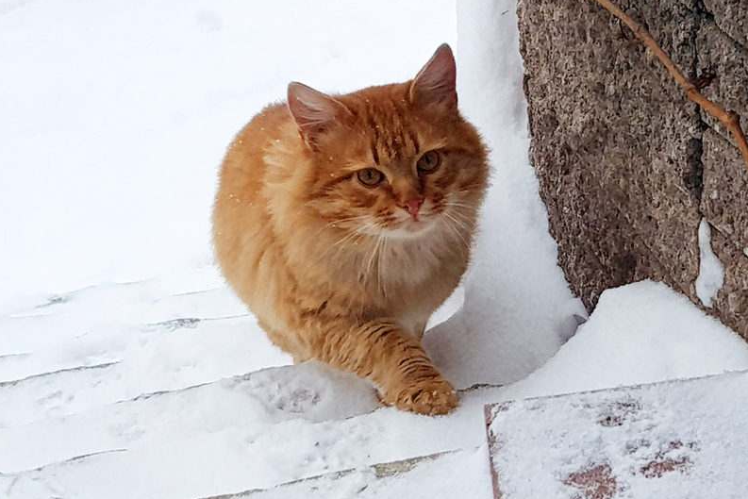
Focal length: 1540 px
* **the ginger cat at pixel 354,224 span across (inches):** 8.0
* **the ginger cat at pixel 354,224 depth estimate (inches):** 45.7
